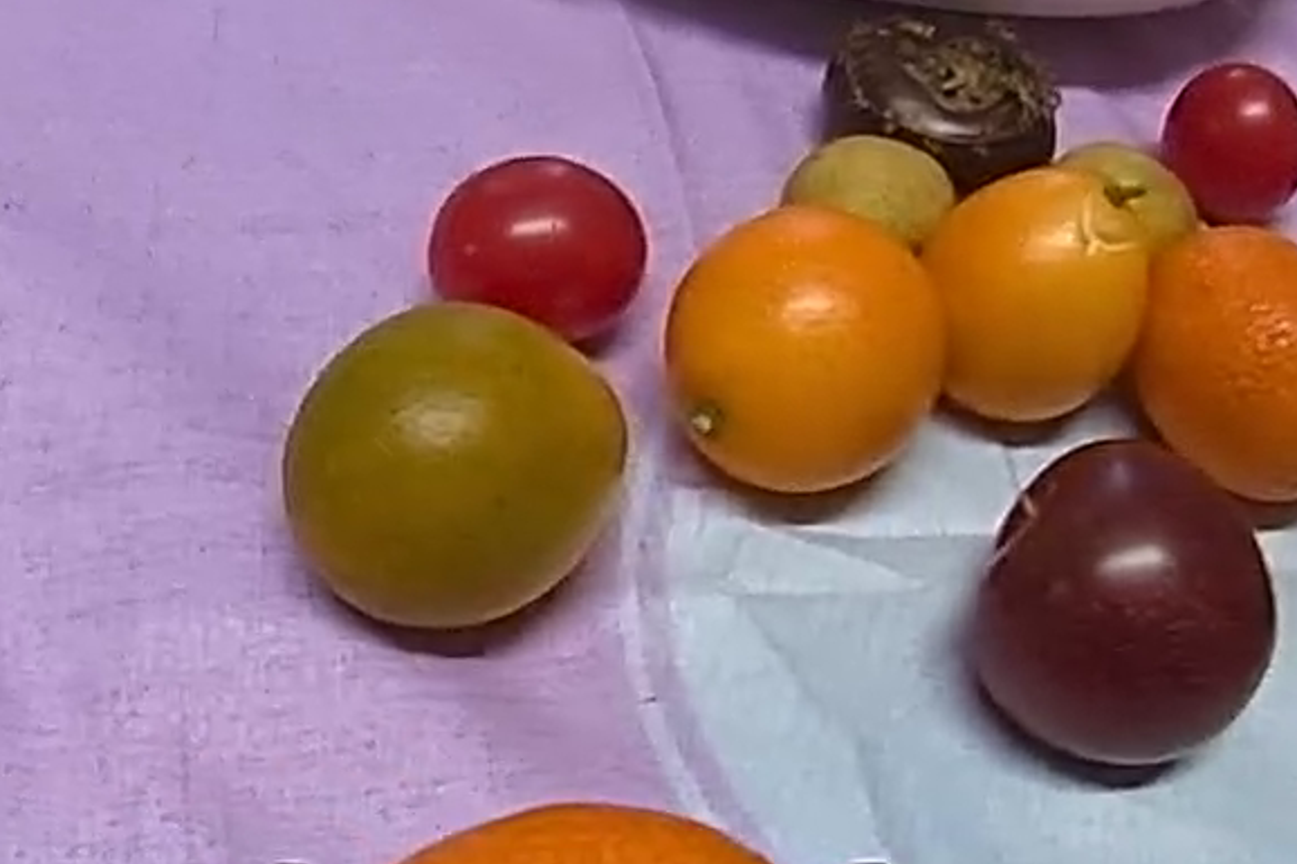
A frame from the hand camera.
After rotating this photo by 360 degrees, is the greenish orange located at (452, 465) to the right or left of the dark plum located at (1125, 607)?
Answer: left
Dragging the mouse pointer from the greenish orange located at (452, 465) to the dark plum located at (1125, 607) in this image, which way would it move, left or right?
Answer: right
